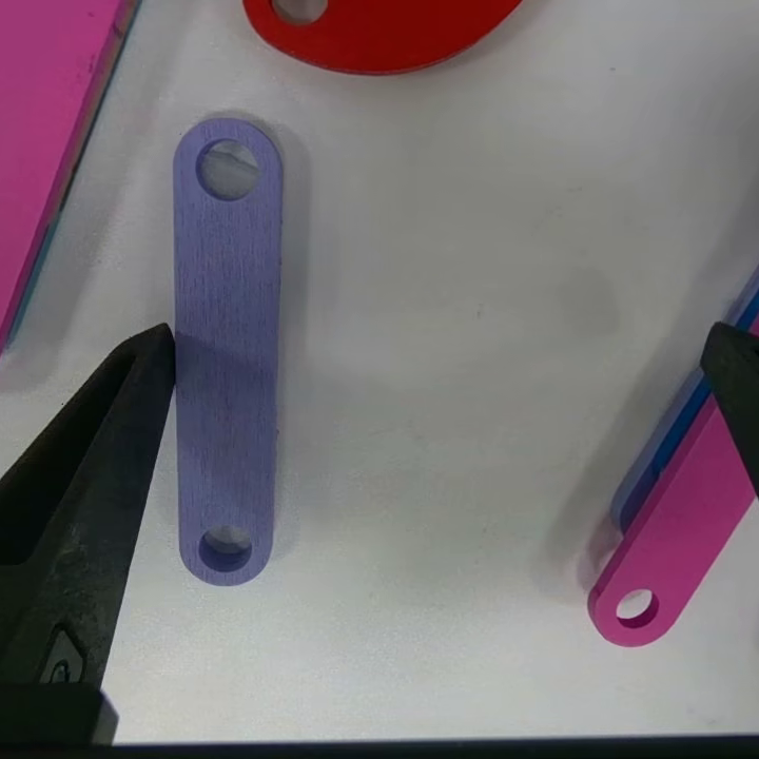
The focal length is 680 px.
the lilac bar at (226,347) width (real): 18 millimeters
